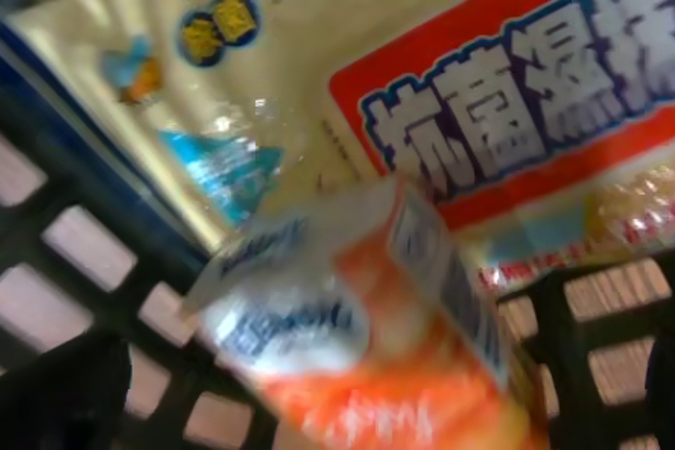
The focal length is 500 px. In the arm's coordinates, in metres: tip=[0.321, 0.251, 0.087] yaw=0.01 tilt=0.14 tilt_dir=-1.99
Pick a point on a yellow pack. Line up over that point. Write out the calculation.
Yellow pack: pixel (500, 70)
Spot straight below the gripper: (373, 352)
Gap right in the image ≈ 0.021 m
Gap up in the image ≈ 0.046 m
Image right, in the arm's axes = (cos(yaw), sin(yaw)) = (cos(0.01), sin(0.01)) = (1.000, 0.010)
Image up, in the arm's axes = (-sin(yaw), cos(yaw)) = (-0.010, 1.000)
Move = gap right × image right + gap up × image up = 0.021 × (1.000, 0.010) + 0.046 × (-0.010, 1.000) = (0.021, 0.046) m
Target = tip + move = (0.321, 0.251) + (0.021, 0.046) = (0.342, 0.297) m
Distance to move = √(0.021² + 0.046²) = 0.051 m
Lined up before moving (within 0.02 m)? 0.051 ≥ 0.02, so no
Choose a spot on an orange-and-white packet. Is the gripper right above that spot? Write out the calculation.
Orange-and-white packet: pixel (364, 329)
Spot straight below the gripper: (373, 352)
Gap right in the image ≈ -0.001 m
Gap up in the image ≈ 0.015 m
Image right, in the arm's axes = (cos(yaw), sin(yaw)) = (cos(0.01), sin(0.01)) = (1.000, 0.010)
Image up, in the arm's axes = (-sin(yaw), cos(yaw)) = (-0.010, 1.000)
Move = gap right × image right + gap up × image up = -0.001 × (1.000, 0.010) + 0.015 × (-0.010, 1.000) = (-0.001, 0.015) m
Target = tip + move = (0.321, 0.251) + (-0.001, 0.015) = (0.320, 0.266) m
Distance to move = √((-0.001)² + 0.015²) = 0.015 m
Lined up (within 0.02 m)? 0.015 < 0.02, so yes
